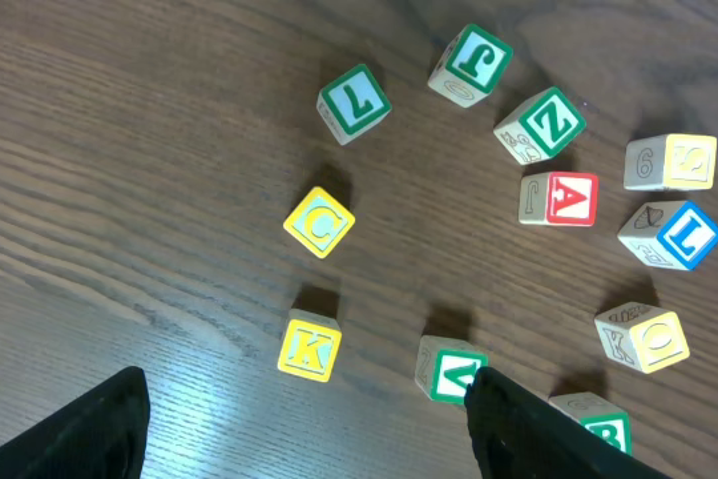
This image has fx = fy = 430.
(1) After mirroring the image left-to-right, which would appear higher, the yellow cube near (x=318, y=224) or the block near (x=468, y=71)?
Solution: the block
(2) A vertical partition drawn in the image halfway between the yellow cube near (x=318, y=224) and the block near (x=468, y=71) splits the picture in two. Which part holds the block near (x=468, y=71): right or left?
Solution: right
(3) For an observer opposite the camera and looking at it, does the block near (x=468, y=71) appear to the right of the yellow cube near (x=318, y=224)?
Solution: no
